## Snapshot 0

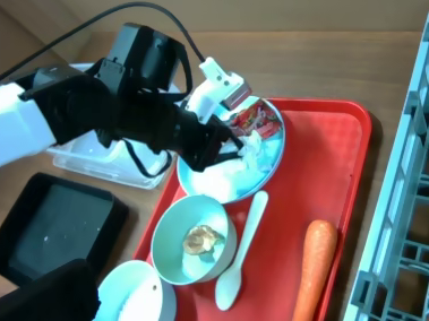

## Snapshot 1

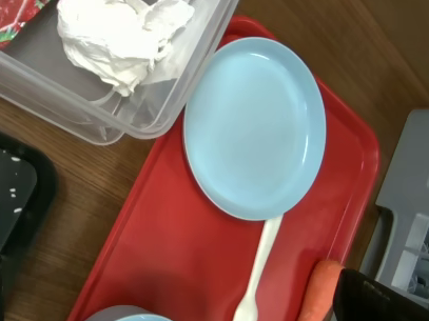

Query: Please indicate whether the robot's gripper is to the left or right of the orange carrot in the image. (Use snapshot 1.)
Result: left
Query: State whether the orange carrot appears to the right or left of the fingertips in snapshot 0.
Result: right
